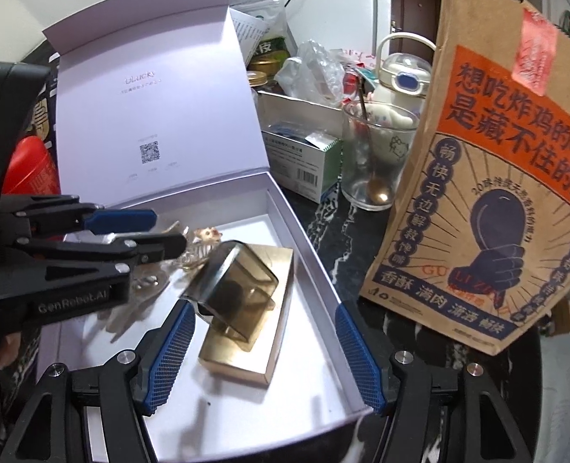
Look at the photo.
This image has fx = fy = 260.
Of the two, pixel (435, 255) and pixel (361, 136), the farther is pixel (361, 136).
The depth at pixel (322, 403) is 15.5 centimeters.
As the crow flies, pixel (322, 403) to pixel (361, 136) is 25.6 centimeters.
Relative to the camera, pixel (89, 115) sits at a depth of 20.0 centimeters.
The distance separating pixel (435, 255) and pixel (126, 39) is roughly 36.9 centimeters.
Pixel (104, 253) lies at roughly 10.6 centimeters from the camera.
The range from the camera to pixel (126, 39) is 19.9 centimeters.
The vector from pixel (382, 137) to pixel (89, 115) has a length of 31.8 centimeters.
